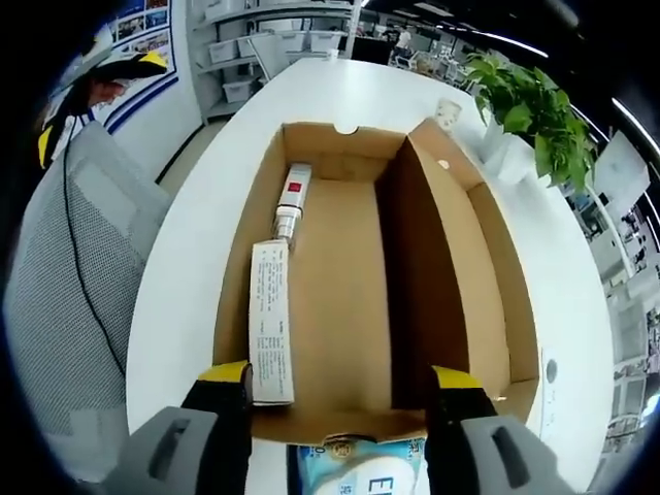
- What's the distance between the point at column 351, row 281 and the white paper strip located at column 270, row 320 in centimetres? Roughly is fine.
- 11 centimeters.
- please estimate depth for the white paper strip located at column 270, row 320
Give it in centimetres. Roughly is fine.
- 14 centimeters.
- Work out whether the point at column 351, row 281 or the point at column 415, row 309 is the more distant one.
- The point at column 351, row 281.
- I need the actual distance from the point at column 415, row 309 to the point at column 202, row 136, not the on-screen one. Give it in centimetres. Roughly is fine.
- 243 centimeters.
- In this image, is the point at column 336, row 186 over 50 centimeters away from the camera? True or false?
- False.
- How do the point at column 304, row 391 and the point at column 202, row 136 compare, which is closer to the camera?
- The point at column 304, row 391.
